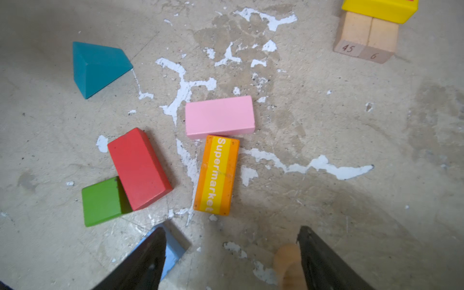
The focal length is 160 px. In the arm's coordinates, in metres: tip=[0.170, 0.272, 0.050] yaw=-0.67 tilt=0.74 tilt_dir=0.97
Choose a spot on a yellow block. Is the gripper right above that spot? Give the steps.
Yellow block: pixel (395, 11)
Spot straight below the gripper: (233, 223)
Gap right in the image ≈ 0.148 m
Gap up in the image ≈ 0.169 m
Image right, in the arm's axes = (cos(yaw), sin(yaw)) = (cos(-0.67), sin(-0.67)) = (0.784, -0.621)
Image up, in the arm's axes = (-sin(yaw), cos(yaw)) = (0.621, 0.784)
Move = gap right * image right + gap up * image up = 0.148 * (0.784, -0.621) + 0.169 * (0.621, 0.784) = (0.221, 0.041) m
Goal = tip + move = (0.170, 0.272) + (0.221, 0.041) = (0.391, 0.313) m
Length of the move = sqrt(0.221^2 + 0.041^2) = 0.225 m
Lined up (within 0.02 m)? 0.225 >= 0.02, so no
